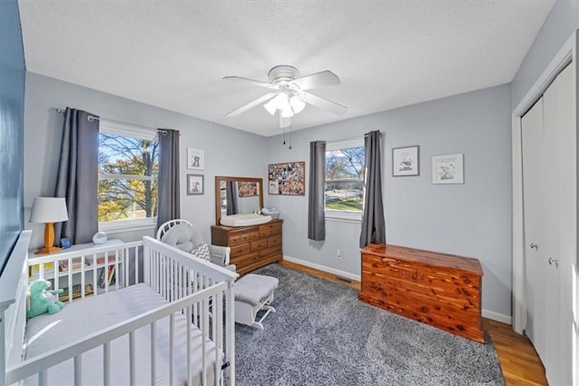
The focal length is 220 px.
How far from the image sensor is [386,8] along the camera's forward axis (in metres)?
1.33

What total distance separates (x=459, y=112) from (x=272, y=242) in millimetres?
3249

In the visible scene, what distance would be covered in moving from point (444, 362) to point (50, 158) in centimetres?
394

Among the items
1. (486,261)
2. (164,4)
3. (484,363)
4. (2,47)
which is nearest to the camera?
(2,47)

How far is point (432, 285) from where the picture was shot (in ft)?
7.34

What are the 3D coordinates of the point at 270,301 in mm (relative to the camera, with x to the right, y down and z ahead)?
(-208, 1200, 2478)

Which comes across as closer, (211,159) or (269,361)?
(269,361)

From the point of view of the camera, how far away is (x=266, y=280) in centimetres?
250

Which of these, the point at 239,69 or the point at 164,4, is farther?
the point at 239,69

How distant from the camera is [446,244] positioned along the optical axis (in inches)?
102

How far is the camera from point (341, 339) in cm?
204

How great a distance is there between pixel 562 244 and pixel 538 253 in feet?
1.88

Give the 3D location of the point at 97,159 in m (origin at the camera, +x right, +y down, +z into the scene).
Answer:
(-2.06, -0.36, 2.40)

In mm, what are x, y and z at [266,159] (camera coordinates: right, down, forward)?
(-472, -683, 4540)

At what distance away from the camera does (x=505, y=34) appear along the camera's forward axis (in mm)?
1557

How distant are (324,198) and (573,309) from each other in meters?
2.78

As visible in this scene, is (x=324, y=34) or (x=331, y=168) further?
(x=331, y=168)

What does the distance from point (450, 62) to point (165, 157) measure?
10.6 ft

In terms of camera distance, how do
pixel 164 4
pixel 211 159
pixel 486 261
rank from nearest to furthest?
pixel 164 4 < pixel 486 261 < pixel 211 159

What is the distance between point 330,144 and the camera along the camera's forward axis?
362cm

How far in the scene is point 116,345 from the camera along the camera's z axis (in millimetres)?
1231

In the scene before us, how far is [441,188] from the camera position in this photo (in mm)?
2638

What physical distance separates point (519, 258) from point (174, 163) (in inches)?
155
